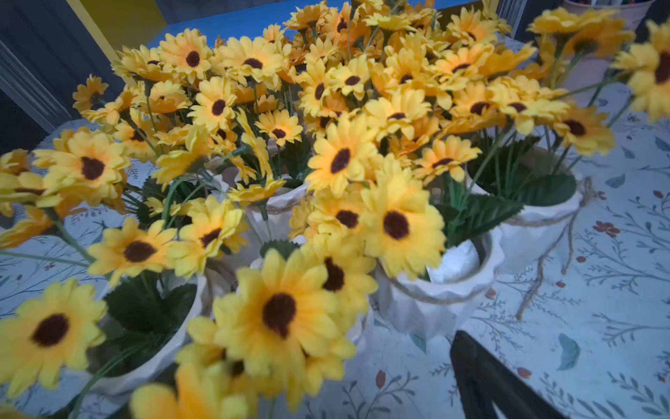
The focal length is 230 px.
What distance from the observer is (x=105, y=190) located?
13.0 cm

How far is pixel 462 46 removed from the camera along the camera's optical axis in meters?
0.18

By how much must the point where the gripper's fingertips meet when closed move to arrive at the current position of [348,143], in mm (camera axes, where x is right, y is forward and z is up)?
(7, 24, 82)

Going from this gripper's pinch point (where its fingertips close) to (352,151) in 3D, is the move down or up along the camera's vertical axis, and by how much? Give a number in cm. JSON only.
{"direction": "up", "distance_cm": 7.7}

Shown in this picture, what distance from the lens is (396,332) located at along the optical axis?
0.651ft

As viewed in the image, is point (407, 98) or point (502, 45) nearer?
point (407, 98)

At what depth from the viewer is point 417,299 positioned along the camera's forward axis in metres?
0.15

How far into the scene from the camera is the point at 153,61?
193 mm

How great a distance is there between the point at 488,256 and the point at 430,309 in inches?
1.97

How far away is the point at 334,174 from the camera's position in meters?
0.12

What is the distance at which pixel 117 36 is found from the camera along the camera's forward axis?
0.938ft

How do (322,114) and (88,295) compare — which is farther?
(322,114)

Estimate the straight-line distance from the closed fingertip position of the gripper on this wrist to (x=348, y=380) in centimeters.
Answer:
11.5

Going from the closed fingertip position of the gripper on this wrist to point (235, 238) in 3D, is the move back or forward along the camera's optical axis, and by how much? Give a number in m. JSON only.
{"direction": "forward", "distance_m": 0.039}

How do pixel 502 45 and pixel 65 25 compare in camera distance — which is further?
pixel 65 25

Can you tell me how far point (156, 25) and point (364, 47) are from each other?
1.228 ft

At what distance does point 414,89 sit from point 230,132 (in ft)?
0.41

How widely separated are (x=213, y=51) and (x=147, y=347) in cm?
21.0

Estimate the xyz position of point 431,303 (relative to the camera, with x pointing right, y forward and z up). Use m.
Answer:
(0.062, 0.151, -0.057)

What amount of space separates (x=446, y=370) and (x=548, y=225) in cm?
12.4

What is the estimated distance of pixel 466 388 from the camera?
0.277 feet

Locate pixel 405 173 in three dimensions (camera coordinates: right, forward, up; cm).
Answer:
(3.0, 9.9, 1.4)

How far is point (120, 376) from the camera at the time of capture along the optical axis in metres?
0.13

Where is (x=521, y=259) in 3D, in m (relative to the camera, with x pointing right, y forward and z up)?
(0.154, 0.194, -0.039)

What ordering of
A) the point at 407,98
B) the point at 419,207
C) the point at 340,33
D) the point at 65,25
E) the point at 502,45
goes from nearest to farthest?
the point at 419,207, the point at 407,98, the point at 502,45, the point at 340,33, the point at 65,25

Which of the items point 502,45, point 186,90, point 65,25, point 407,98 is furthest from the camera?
point 65,25

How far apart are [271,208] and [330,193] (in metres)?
0.10
